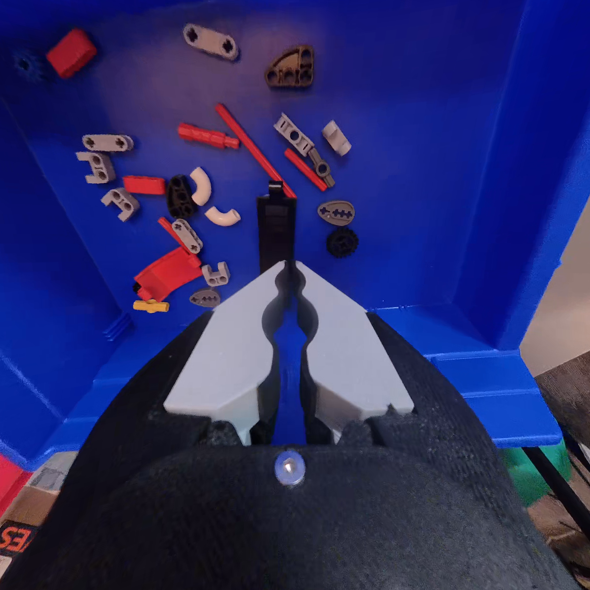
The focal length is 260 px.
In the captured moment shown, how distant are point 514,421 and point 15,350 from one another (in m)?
0.263

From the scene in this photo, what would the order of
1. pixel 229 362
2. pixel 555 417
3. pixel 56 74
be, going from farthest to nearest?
pixel 555 417
pixel 56 74
pixel 229 362

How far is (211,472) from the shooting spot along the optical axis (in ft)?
0.164

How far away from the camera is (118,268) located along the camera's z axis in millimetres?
188

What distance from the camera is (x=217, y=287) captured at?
0.198m

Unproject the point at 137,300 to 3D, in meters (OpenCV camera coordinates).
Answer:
(-0.124, 0.003, 0.203)

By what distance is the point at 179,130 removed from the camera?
13.7cm

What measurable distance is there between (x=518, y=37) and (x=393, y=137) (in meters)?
0.065

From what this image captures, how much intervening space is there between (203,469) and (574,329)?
30.7 centimetres

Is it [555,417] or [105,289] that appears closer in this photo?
[105,289]

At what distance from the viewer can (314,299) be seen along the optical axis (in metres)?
0.103

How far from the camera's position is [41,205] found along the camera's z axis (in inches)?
5.94

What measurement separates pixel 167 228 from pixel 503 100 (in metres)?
0.201

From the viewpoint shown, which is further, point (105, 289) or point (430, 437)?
point (105, 289)

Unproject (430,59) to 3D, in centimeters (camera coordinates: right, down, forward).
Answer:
(6.6, -11.6, 12.7)

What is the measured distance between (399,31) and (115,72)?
0.461 feet

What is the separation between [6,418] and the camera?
13.3 cm

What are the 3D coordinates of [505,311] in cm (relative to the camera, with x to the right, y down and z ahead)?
(12.4, 0.9, 15.9)

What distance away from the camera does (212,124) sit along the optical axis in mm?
141

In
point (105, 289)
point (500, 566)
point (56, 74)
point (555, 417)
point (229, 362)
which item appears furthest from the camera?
point (555, 417)

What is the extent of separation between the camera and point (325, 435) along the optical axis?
0.450ft

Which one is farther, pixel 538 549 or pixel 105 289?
pixel 105 289

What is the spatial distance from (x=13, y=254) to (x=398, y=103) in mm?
219
